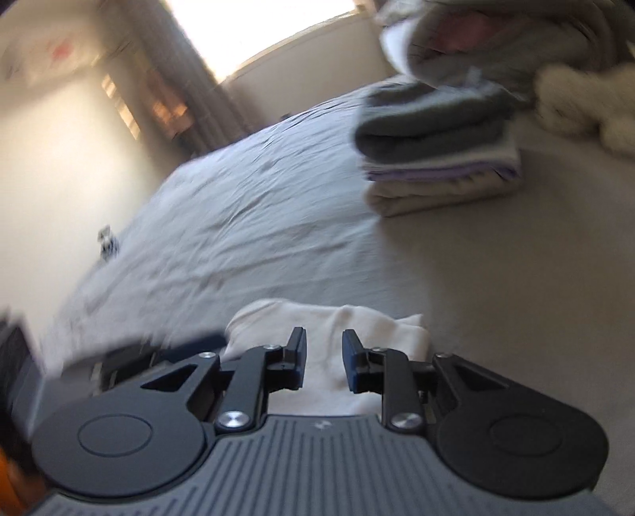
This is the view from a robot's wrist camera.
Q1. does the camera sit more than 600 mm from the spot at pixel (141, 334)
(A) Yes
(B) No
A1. (B)

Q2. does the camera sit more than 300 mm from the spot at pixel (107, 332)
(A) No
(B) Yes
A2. (B)

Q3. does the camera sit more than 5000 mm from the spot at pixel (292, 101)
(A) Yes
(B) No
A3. (B)

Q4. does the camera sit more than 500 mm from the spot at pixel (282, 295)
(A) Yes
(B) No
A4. (B)

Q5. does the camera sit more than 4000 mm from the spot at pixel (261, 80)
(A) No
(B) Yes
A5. (A)

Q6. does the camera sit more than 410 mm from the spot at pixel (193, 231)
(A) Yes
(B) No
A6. (A)

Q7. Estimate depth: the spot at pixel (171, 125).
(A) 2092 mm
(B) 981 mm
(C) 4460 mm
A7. (A)

